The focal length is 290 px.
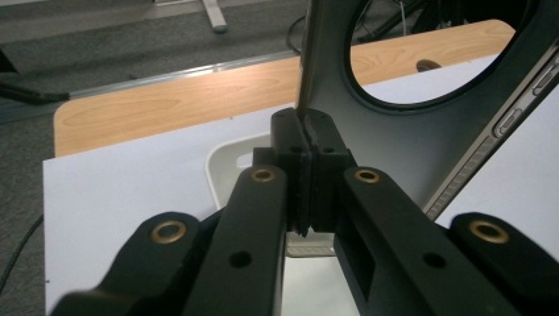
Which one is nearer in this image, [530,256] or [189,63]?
[530,256]

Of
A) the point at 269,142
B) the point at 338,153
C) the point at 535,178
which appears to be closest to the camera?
the point at 338,153

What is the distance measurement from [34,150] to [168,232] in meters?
1.27

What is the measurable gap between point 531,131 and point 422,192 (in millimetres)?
358

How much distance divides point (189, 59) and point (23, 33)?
721mm

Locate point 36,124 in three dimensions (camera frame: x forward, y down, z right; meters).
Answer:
(1.063, -0.127, -0.912)

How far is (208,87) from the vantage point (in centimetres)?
39.9

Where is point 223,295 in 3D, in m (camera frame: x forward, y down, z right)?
(0.047, 0.023, -0.009)

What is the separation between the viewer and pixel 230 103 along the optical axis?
0.39m

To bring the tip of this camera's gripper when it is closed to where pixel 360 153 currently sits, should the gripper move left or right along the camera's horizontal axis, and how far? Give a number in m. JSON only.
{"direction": "right", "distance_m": 0.038}

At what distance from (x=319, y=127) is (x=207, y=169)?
126 mm

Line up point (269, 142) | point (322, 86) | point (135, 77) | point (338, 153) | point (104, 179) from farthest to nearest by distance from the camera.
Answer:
point (135, 77) → point (104, 179) → point (269, 142) → point (322, 86) → point (338, 153)

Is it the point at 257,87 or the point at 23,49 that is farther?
the point at 23,49

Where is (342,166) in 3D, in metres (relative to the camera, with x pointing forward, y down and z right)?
(0.086, 0.002, 0.019)

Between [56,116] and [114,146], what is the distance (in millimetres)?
109

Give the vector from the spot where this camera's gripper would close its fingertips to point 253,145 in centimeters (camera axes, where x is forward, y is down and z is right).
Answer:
(12.7, -0.6, -2.6)

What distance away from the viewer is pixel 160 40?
1316 millimetres

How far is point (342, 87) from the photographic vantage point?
117 mm

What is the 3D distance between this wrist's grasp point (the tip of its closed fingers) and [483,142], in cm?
9.7

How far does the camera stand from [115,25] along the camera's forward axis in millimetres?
1329

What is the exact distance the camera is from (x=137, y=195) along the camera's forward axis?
288 millimetres

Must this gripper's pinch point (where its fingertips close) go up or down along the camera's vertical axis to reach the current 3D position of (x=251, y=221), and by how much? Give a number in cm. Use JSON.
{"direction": "down", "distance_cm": 1.9}

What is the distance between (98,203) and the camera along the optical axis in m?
0.28

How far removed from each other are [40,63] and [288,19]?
3.749 ft

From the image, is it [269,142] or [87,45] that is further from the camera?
[87,45]

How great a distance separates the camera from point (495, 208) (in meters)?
0.33

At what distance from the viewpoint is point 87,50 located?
1233 mm
